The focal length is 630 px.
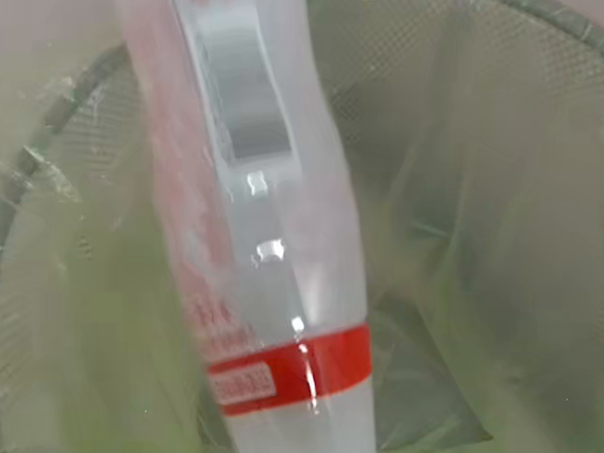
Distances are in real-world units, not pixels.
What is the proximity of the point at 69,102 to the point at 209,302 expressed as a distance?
99 millimetres

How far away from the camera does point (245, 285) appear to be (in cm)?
16.1

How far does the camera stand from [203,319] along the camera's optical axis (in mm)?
167

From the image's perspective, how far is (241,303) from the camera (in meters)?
0.162

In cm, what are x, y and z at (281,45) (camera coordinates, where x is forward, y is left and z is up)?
(17.2, 0.6, 4.6)

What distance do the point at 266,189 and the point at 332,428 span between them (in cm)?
6.0

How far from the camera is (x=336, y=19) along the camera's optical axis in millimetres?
284

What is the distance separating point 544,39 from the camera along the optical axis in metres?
0.263

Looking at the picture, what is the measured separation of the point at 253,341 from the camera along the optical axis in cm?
16.1

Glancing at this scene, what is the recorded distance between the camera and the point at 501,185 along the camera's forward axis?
320mm

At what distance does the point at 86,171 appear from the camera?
231 millimetres

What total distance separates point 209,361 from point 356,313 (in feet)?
0.136

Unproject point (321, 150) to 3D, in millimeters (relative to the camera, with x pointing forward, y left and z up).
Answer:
(169, -5, 19)

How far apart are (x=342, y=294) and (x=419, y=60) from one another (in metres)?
0.166

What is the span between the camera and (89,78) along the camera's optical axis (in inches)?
8.79

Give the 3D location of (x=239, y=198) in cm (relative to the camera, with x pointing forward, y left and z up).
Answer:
(16.1, 1.6, 0.7)
